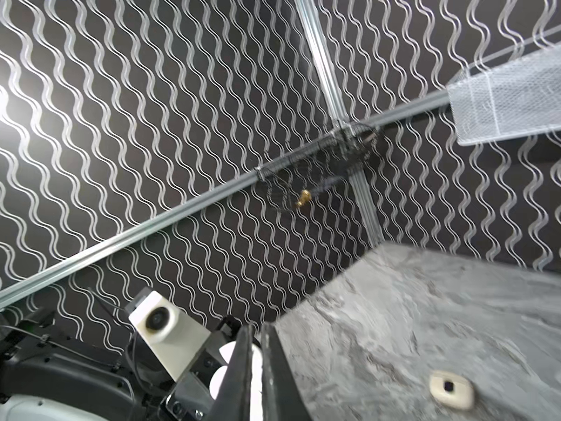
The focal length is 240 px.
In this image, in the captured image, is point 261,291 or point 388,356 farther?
point 261,291

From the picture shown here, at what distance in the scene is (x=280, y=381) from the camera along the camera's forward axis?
0.07 metres

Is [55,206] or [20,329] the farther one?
[55,206]

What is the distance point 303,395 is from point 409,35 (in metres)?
0.79

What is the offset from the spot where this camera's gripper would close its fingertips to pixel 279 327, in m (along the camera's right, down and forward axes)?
(0.005, 0.255, 0.572)

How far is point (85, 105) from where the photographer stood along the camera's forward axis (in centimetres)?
48.3

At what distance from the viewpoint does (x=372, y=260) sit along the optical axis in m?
0.80

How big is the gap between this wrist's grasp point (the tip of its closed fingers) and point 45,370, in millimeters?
337

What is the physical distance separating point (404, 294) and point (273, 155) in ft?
1.62

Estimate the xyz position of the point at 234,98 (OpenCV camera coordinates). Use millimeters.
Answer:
(-134, -300, 653)

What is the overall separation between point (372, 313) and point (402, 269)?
0.18 m

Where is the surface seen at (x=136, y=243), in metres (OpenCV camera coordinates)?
(-0.359, 0.076, 0.553)

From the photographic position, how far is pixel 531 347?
432 mm

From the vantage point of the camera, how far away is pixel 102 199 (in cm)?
51.2

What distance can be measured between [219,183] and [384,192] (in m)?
0.56

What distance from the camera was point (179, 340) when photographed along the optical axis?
222 mm

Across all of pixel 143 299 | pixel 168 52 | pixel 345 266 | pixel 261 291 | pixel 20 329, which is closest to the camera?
pixel 143 299

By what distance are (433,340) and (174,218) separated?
0.61 m

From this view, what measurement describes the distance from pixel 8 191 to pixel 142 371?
48.2cm

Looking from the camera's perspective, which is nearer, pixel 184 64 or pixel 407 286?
pixel 184 64

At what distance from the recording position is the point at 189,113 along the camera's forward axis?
59.4 cm

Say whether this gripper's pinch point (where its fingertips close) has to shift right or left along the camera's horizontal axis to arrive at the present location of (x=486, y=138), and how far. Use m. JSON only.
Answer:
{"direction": "right", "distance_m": 0.360}

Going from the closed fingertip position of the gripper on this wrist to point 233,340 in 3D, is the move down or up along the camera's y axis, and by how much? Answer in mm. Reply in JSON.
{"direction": "down", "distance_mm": 70}

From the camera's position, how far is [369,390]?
1.464ft

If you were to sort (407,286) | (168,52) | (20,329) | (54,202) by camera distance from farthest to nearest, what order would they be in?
1. (407,286)
2. (168,52)
3. (54,202)
4. (20,329)

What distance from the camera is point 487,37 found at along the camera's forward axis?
0.49 meters

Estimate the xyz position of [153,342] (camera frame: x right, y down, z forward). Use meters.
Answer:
(-0.114, 0.110, 0.201)
